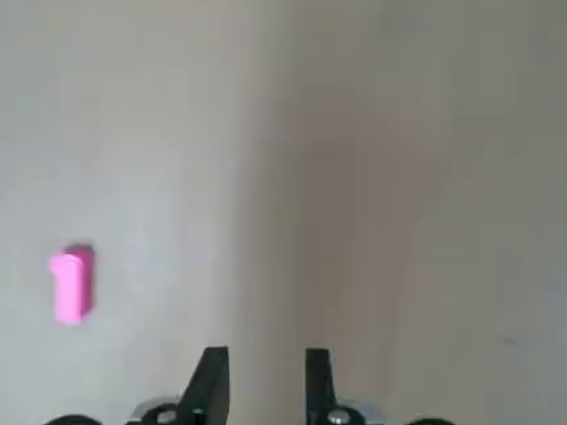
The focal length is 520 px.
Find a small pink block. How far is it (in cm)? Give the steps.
Position in the image: (70, 283)
Edge pixels: (72, 244), (72, 325)
Size in pixels = 325 - 244 = 81 px
Real size ≈ 4.2 cm
Distance from the camera = focal length × real size / size in pixels = 520 × 4.2 / 81 = 27.0 cm
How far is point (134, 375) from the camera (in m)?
0.28
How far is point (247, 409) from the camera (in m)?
0.28
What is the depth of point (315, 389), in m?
0.12
